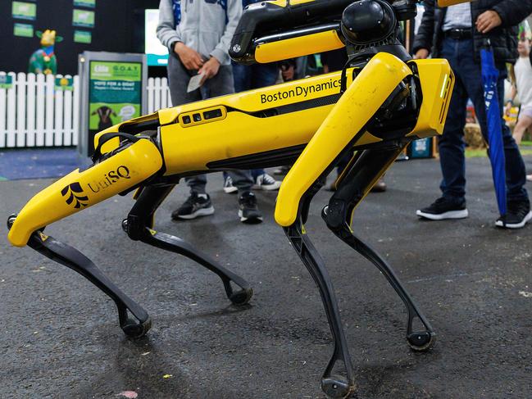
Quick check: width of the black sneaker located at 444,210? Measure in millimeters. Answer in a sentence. The estimated width of the black sneaker located at 444,210 is 120 mm.
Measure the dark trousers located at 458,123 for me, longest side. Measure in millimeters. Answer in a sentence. Physically, the dark trousers located at 458,123 is about 923 mm in length.
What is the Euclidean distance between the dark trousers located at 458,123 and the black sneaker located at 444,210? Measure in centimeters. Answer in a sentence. The distance separating the dark trousers located at 458,123 and the black sneaker located at 444,210 is roughly 49.3 cm.
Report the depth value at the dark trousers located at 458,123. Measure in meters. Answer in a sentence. The dark trousers located at 458,123 sits 4.765 m from the camera.
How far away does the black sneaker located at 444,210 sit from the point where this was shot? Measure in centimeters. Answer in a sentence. The depth of the black sneaker located at 444,210 is 489.0 cm.
